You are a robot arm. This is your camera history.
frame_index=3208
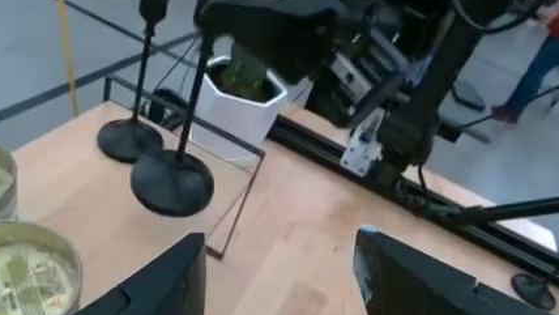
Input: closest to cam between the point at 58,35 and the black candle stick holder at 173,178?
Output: Pretty sure it's the black candle stick holder at 173,178.
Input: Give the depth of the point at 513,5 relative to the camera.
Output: Around 57 cm.
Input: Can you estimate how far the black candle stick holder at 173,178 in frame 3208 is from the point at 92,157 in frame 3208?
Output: Straight line: 12 cm.
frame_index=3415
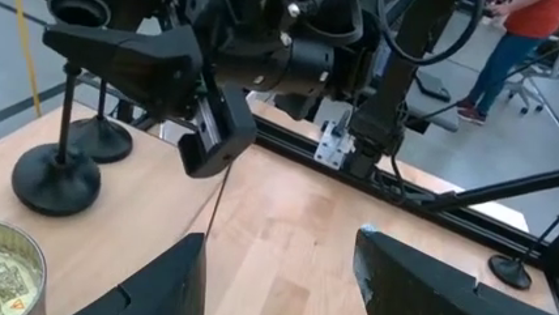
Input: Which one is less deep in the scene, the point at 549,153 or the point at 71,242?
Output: The point at 71,242 is nearer.
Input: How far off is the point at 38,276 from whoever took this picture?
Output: The depth is 20 cm.
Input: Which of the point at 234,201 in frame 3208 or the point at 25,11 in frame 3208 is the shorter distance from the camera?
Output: That's the point at 234,201 in frame 3208.
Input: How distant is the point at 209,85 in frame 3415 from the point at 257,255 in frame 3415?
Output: It comes to 37 cm.
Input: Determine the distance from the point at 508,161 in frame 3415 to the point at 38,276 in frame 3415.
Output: They're about 380 cm apart.
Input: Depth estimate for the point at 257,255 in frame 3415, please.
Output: 57 cm, roughly.
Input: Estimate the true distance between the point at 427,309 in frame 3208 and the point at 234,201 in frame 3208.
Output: I get 36 cm.
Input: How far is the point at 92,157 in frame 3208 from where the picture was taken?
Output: Roughly 40 cm from the viewpoint.
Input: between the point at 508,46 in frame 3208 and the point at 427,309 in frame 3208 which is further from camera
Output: The point at 508,46 in frame 3208 is the farther one.
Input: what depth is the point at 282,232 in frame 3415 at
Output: 63 cm.
